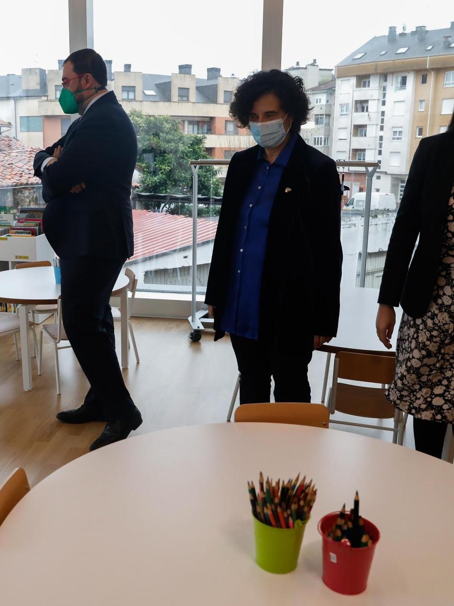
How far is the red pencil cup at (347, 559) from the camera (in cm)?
114.9
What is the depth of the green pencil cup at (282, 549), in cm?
120.4
